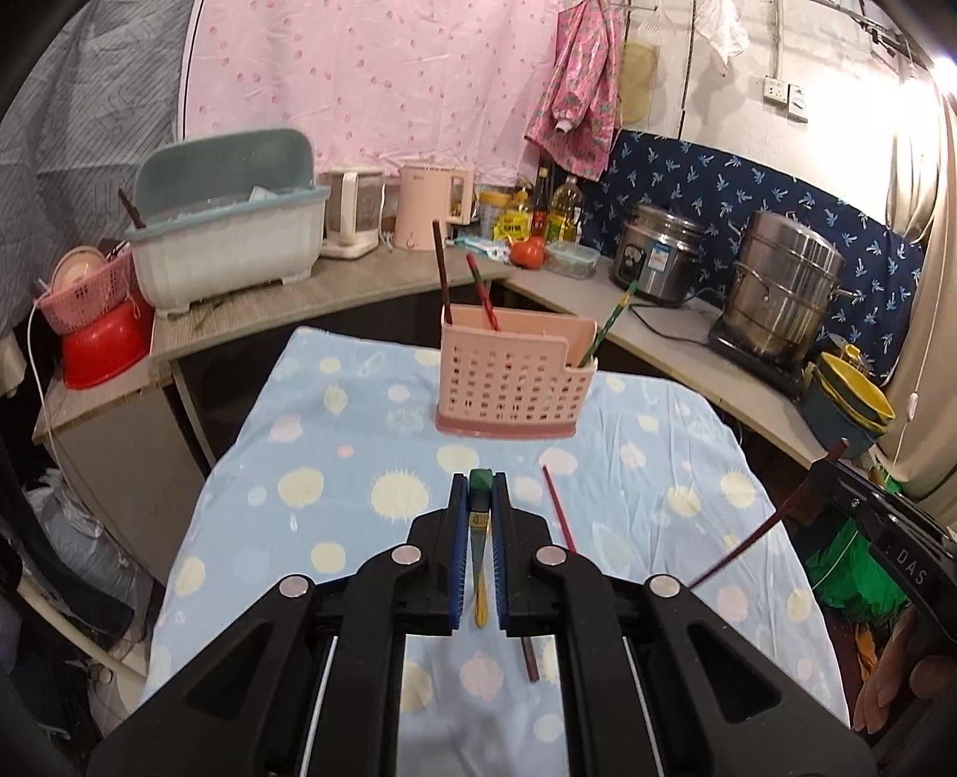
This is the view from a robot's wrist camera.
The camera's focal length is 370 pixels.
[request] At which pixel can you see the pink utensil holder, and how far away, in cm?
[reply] (509, 383), 41.9 cm
